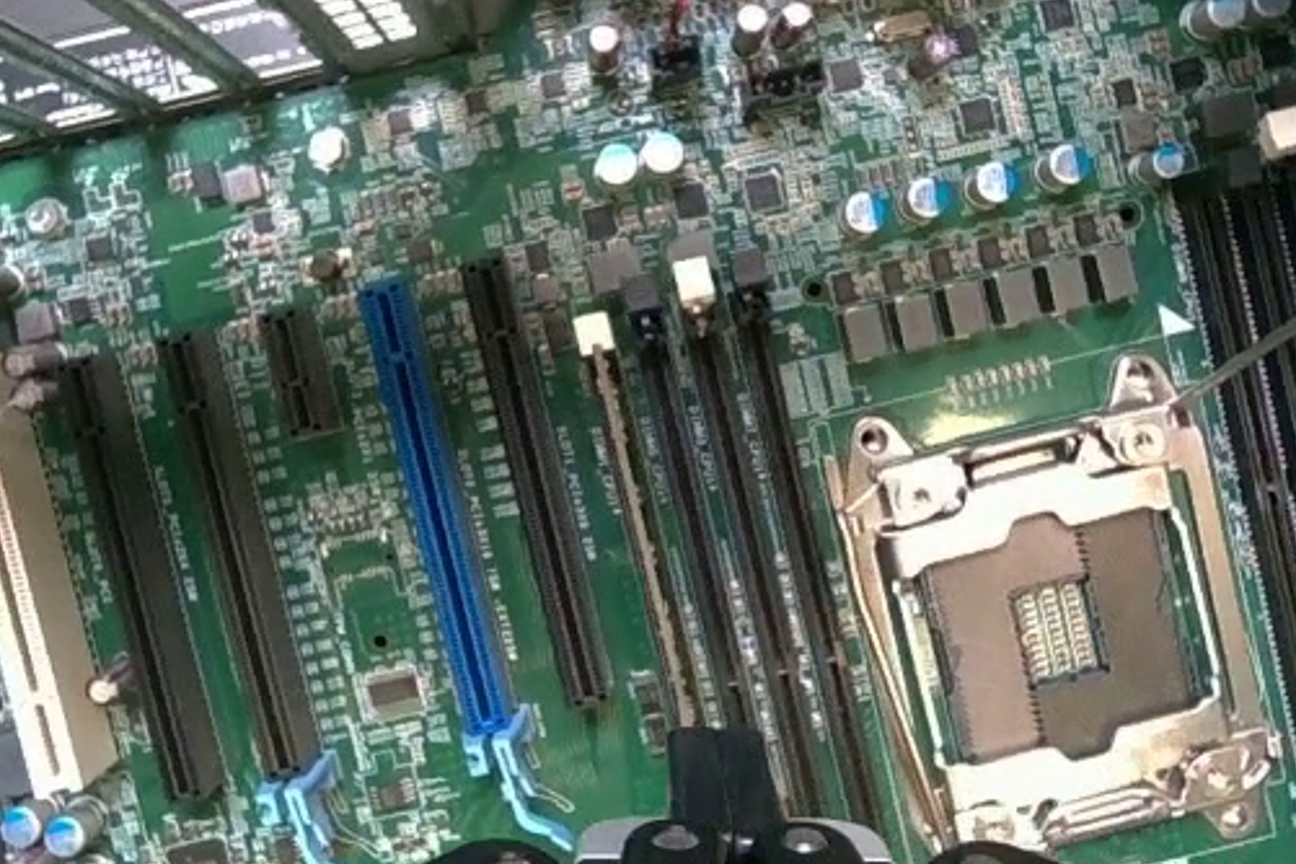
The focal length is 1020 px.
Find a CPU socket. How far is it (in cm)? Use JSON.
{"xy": [1054, 609], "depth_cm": 20.9}
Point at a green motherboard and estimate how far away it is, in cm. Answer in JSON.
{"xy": [169, 247], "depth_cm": 20.6}
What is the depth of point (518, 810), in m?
0.193
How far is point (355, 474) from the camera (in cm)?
20.8
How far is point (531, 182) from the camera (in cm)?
20.7
